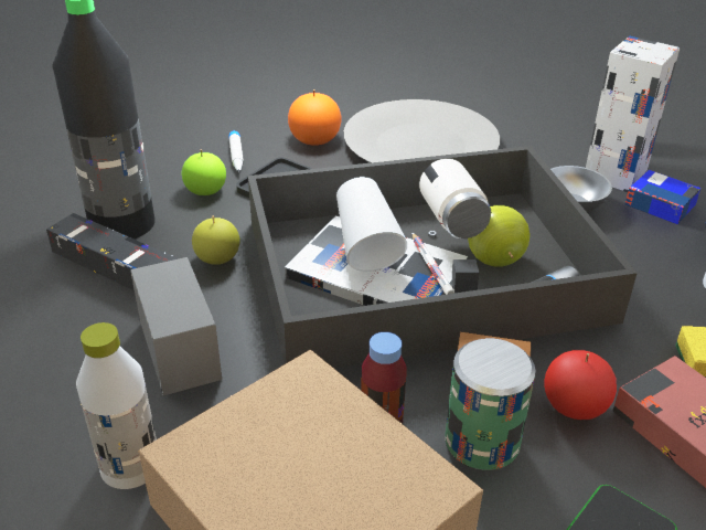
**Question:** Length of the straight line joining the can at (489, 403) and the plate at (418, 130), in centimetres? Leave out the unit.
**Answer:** 69.4

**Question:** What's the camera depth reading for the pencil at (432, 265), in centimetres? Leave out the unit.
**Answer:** 98.0

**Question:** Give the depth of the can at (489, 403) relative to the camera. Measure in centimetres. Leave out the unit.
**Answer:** 71.3

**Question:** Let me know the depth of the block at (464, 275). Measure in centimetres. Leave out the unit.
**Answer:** 92.6

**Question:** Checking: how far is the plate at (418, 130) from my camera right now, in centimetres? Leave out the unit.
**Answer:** 131.6

